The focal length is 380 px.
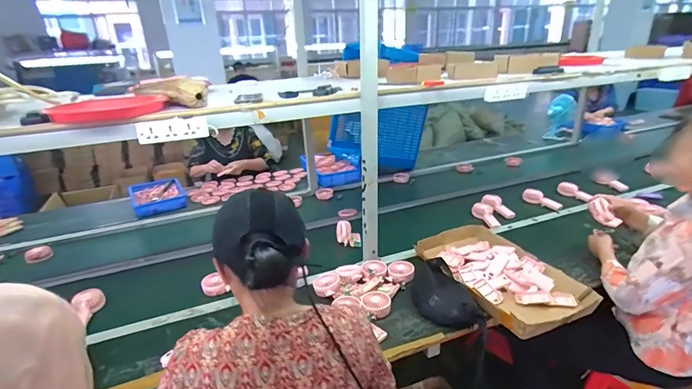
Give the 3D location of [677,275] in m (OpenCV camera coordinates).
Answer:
(0.818, 0.200, 0.946)

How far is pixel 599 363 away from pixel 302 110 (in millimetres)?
1284

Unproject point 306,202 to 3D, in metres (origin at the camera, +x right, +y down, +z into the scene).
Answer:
(-0.199, 0.040, 1.910)

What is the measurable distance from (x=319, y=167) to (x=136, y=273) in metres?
1.058

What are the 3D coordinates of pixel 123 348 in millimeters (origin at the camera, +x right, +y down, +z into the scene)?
(-640, 442, 1102)

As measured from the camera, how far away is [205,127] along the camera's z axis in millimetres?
1021

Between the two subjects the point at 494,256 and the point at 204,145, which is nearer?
the point at 494,256

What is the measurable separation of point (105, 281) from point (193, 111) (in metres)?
0.806

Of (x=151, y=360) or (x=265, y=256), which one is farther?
(x=151, y=360)

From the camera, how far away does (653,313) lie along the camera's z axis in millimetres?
1054

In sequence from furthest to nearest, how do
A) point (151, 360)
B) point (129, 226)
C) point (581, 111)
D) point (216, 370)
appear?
point (581, 111), point (129, 226), point (151, 360), point (216, 370)

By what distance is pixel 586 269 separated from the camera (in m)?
1.265

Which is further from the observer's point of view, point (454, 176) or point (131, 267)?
point (454, 176)

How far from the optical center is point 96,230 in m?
1.827

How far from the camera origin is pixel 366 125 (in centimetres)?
113.0

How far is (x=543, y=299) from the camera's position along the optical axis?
3.644 ft

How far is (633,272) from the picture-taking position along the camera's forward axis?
1031 mm

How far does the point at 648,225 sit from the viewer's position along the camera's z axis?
120.8cm

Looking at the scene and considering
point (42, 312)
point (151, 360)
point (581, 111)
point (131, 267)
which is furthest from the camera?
point (581, 111)

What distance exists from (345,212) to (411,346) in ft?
2.539

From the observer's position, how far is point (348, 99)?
1123mm

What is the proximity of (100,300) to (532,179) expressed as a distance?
1.868 m

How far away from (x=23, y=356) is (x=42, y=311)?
0.085 feet
